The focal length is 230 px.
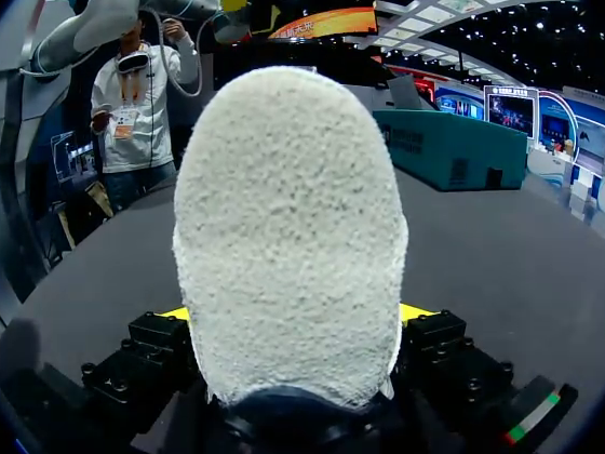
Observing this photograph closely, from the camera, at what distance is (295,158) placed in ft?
0.153

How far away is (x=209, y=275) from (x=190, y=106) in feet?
9.057

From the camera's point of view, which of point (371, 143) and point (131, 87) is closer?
point (371, 143)

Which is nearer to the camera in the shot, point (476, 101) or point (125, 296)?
point (125, 296)

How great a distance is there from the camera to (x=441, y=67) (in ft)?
14.990

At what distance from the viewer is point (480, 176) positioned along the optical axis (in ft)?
1.118

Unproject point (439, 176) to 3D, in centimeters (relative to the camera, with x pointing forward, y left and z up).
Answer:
(35.3, -24.6, 8.8)

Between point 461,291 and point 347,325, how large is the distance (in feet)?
0.503

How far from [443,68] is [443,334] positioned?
7.693 meters

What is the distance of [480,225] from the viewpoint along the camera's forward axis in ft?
0.774

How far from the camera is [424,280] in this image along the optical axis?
165mm

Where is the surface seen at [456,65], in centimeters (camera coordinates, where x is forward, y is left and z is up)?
(443.8, -472.5, 483.3)

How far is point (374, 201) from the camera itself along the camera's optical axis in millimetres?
50

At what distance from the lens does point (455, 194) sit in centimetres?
33.9

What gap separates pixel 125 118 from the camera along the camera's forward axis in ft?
2.375

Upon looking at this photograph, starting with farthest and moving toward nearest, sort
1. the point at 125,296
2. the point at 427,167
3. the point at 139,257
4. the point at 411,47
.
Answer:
1. the point at 411,47
2. the point at 427,167
3. the point at 139,257
4. the point at 125,296

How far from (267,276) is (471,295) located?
0.173 meters

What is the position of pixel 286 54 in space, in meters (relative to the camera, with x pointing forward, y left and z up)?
(2.010, 0.163, 1.902)

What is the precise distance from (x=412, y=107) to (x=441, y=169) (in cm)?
50.4

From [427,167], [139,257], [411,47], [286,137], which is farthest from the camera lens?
[411,47]

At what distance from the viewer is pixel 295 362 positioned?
0.163ft

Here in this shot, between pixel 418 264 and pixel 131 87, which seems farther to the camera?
pixel 131 87

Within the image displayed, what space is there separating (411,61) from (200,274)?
7113 mm
